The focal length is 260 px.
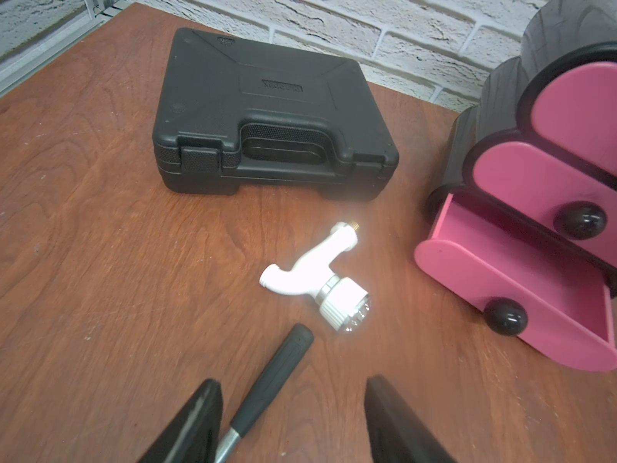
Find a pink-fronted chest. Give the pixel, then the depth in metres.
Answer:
(592, 119), 0.191 metres

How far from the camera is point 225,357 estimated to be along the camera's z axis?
0.612 ft

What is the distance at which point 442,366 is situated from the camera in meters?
0.23

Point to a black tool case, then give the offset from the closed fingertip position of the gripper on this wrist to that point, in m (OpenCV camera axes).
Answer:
(272, 108), offset (-0.031, -0.164, 0.159)

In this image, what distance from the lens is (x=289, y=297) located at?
0.22 meters

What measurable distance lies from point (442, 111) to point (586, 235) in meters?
0.32

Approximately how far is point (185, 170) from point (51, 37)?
1.227 feet

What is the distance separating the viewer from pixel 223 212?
250 mm

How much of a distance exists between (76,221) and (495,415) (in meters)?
0.39

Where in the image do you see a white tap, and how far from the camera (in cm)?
[316, 277], 21.4 cm

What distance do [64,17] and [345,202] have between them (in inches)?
20.00

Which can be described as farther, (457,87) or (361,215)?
(457,87)

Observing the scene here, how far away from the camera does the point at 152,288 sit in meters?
0.20

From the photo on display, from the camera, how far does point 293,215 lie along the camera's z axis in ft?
0.88

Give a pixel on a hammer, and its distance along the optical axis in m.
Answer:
[275,372], 0.178 m

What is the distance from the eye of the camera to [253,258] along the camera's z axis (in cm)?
23.4

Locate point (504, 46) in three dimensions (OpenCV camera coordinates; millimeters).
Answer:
(315, -279, 438)

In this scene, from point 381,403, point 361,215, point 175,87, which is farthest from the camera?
point 361,215

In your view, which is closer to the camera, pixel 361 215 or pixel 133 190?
pixel 133 190

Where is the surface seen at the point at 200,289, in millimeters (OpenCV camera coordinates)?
(-89, 45, 208)

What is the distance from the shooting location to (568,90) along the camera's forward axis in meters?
0.19
